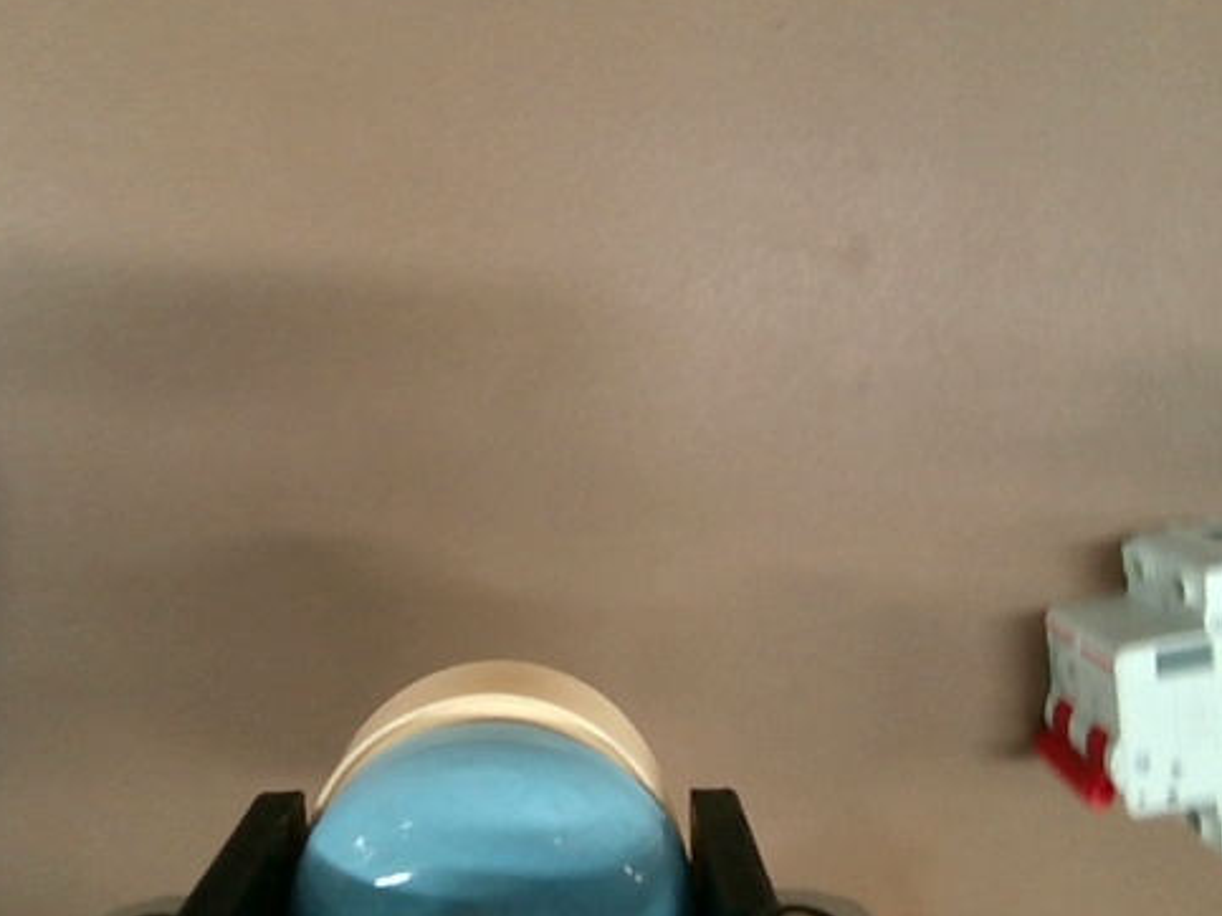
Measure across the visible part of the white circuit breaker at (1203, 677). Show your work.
True size ≈ 8.1 cm
Opposite edges: (1203, 525), (1203, 841)
Size in pixels = 841 - 525 = 316 px
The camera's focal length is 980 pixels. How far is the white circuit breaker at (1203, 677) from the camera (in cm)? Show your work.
Distance from the camera = focal length * true size / size in pixels = 980 * 8.1 / 316 = 25.1 cm
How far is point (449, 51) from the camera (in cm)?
24.1
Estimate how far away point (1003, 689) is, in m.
0.272
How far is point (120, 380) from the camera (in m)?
0.254
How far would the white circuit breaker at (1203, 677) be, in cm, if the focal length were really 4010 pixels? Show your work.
Distance from the camera = focal length * true size / size in pixels = 4010 * 8.1 / 316 = 102.8 cm
